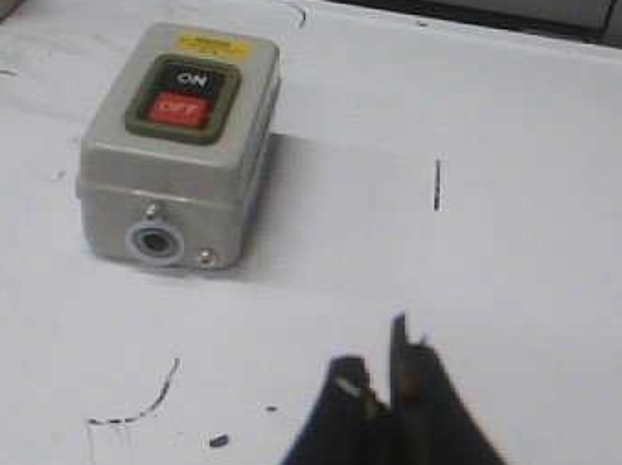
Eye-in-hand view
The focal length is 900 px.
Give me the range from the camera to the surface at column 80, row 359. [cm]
30.2 centimeters
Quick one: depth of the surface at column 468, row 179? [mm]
403 millimeters
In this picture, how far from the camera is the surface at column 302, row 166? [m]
0.398 meters
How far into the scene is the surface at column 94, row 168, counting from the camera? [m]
0.312 meters
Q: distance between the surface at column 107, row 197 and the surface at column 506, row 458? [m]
0.159 meters
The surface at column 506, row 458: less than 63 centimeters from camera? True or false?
True
